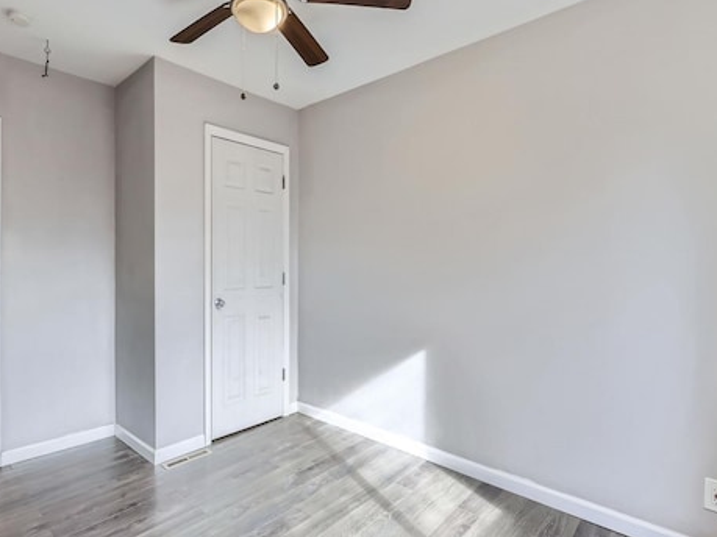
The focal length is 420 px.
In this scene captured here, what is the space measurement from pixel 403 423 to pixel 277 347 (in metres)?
1.12

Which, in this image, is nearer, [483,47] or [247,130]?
[483,47]

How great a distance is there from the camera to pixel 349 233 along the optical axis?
122 inches

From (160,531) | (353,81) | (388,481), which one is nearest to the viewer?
(160,531)

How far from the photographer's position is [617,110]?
2086 millimetres

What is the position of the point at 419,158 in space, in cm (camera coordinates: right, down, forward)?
(37, -69, 274)

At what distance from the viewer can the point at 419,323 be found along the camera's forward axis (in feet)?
8.94

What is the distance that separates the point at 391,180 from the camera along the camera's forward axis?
286 centimetres

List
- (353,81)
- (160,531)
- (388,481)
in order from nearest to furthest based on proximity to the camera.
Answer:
(160,531) → (388,481) → (353,81)

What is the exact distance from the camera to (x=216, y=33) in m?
2.24

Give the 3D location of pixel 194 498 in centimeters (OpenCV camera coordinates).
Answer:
(-87, 122, 214)

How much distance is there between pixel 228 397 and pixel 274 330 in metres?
0.61

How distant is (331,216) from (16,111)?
2.13 meters

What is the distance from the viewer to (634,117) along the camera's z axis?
2043 millimetres

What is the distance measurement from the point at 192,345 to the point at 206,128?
4.70 ft

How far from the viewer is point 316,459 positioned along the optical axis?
2.63 meters

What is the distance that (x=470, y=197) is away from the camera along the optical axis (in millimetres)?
2525

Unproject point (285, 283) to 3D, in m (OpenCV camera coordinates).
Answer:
(-0.60, 0.12, 3.34)

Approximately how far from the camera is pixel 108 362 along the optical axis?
9.16ft

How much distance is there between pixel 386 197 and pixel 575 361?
1455mm

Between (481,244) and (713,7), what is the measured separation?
1.31m

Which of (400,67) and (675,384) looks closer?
(675,384)
